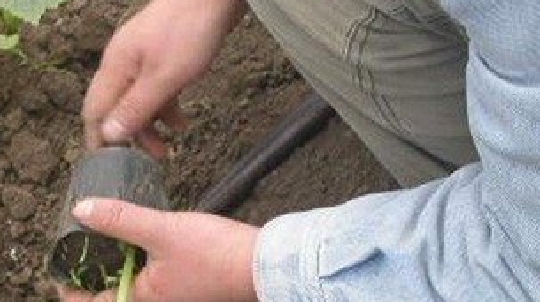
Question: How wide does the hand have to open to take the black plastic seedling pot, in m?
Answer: 0.07

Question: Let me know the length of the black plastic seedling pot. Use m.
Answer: 0.11

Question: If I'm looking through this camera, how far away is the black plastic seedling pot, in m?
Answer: 1.59

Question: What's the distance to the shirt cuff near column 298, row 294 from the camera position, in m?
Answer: 1.47

